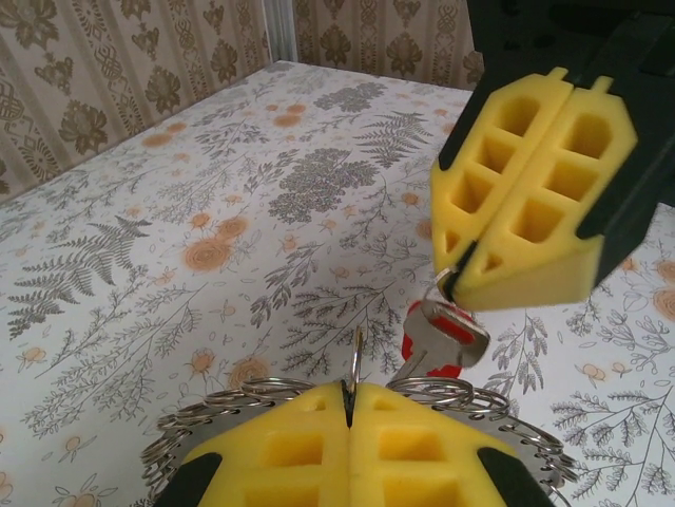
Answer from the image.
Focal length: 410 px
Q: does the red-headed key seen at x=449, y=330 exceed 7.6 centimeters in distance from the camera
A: yes
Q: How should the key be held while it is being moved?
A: Gently, by its small ring.
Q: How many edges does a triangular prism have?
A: Nine.
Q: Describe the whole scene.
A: Two yellow and black grippers are working over a surface covered in a white pattern of grey leaves and orange flowers. The gripper at the upper right holds a silver and red key by a ring, while the near one is above a round metal piece edged with many small rings. Behind them is beige wallpaper with a brown ornamental pattern.
